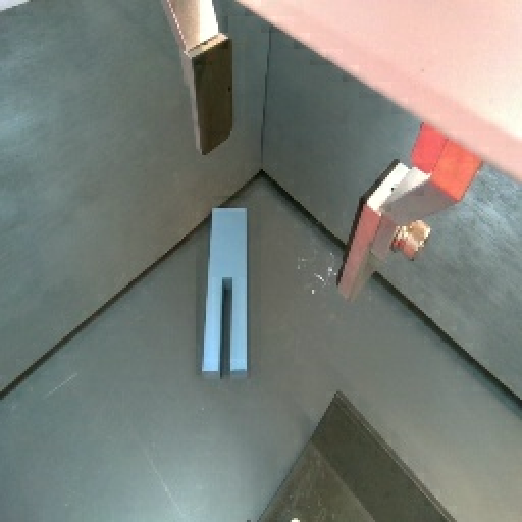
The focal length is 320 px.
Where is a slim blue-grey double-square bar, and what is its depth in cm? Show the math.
Pixel: (227, 264)
Edge pixels: (209, 291), (245, 291)
Span in the image = 245 - 209 = 36 px
Real span ≈ 3.6 cm
Distance from the camera = focal length × real span / span in the image = 320 × 3.6 / 36 = 32.0 cm
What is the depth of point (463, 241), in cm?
29.8
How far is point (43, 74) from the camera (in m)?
0.28
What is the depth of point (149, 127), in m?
0.33
